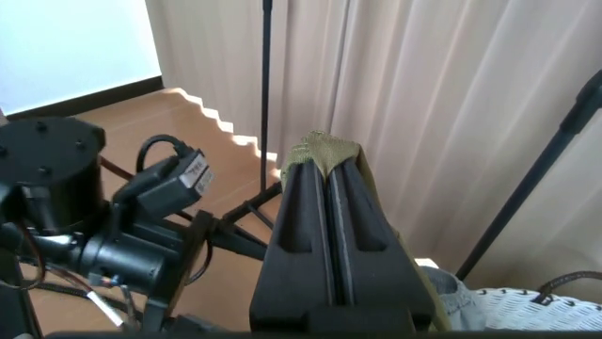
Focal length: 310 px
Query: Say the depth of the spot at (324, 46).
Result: about 100 cm
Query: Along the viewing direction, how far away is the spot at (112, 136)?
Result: about 163 cm
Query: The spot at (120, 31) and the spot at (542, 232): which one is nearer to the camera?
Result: the spot at (542, 232)
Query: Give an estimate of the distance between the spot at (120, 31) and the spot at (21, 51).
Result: about 48 cm
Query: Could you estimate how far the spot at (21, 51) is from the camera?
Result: about 149 cm
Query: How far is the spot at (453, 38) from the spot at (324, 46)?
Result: about 41 cm
